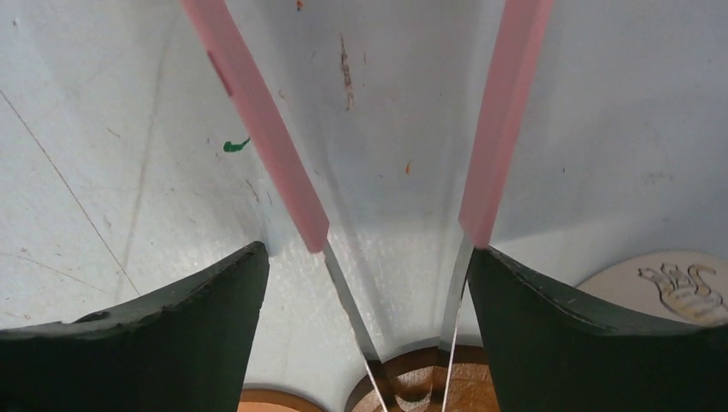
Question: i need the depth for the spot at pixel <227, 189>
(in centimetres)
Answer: The distance between the lens and the spot at pixel <227, 189> is 14.1 cm.

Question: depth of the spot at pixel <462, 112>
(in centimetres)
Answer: Relative to the camera, the spot at pixel <462, 112> sits at a depth of 13.0 cm.

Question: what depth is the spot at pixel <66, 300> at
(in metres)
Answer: The distance between the lens and the spot at pixel <66, 300> is 0.162 m.

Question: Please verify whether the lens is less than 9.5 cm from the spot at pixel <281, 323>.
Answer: Nope.

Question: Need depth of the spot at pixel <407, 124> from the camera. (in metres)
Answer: Relative to the camera, the spot at pixel <407, 124> sits at a depth of 0.132 m.

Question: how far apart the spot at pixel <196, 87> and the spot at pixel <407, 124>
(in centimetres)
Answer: Measured in 3D, the distance from the spot at pixel <196, 87> to the spot at pixel <407, 124> is 7.4 cm.

